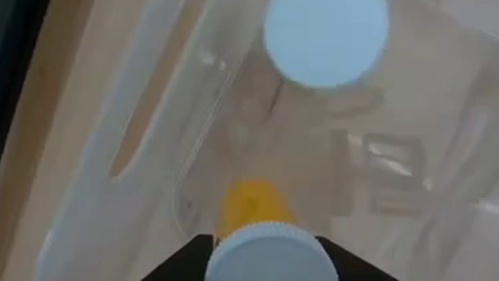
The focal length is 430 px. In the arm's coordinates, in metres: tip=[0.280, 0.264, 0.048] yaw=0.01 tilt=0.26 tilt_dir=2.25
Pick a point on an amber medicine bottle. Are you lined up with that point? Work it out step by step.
Amber medicine bottle: pixel (251, 203)
Going straight down, the gripper lands at: (267, 260)
Error right in the image ≈ -0.006 m
Error up in the image ≈ 0.011 m
Image right, in the arm's axes = (cos(yaw), sin(yaw)) = (cos(0.01), sin(0.01)) = (1.000, 0.010)
Image up, in the arm's axes = (-sin(yaw), cos(yaw)) = (-0.010, 1.000)
Move = error right × image right + error up × image up = -0.006 × (1.000, 0.010) + 0.011 × (-0.010, 1.000) = (-0.006, 0.011) m
Target = tip + move = (0.280, 0.264) + (-0.006, 0.011) = (0.274, 0.275) m
Length of the move = √((-0.006)² + 0.011²) = 0.013 m
Lined up (within 0.02 m)? 0.013 < 0.02, so yes
